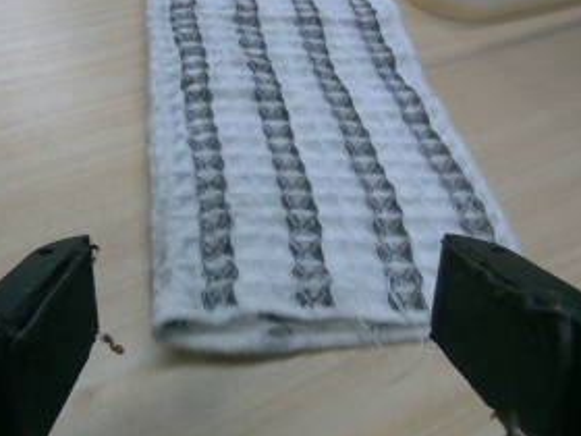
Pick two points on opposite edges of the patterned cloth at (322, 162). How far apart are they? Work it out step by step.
Real size ≈ 14.3 cm
Edge pixels: (152, 165), (471, 161)
Size in pixels = √((471 - 152)² + (165 - 161)²) = 319 px
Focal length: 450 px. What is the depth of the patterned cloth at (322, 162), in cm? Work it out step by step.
Depth = focal length · real size / size in pixels = 450 · 14.3 / 319 = 20.2 cm
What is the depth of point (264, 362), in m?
0.146
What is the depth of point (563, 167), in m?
0.209
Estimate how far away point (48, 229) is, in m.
0.165
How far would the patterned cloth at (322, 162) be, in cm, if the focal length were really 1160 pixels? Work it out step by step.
Depth = focal length · real size / size in pixels = 1160 · 14.3 / 319 = 52.0 cm
